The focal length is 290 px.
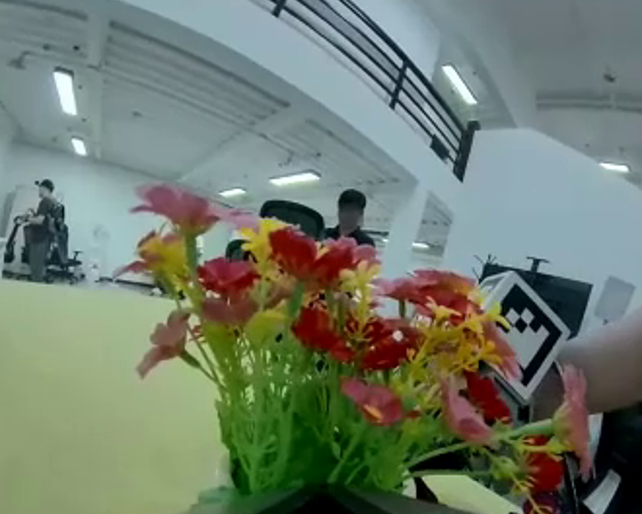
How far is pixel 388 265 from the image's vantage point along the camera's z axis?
3601mm

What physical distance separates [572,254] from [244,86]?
3.88m

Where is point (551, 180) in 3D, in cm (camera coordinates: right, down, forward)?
(281.1, -111.4, 322.7)

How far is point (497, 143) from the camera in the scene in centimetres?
394.0

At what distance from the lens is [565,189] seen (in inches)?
120.63

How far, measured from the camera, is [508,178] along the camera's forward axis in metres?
3.64

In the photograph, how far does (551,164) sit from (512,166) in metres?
0.51

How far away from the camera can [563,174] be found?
3142 millimetres

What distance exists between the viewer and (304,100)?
102.77 inches

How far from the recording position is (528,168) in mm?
3494

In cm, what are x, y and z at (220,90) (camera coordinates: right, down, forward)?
(-104.4, -183.1, 307.7)

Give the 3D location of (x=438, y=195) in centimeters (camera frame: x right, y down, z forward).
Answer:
(152.5, -84.9, 383.9)

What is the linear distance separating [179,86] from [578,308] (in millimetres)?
4742

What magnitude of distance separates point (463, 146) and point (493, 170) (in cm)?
73.0

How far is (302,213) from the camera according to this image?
1301 mm

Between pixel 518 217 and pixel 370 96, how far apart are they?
7.349ft

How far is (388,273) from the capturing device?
3.57 metres
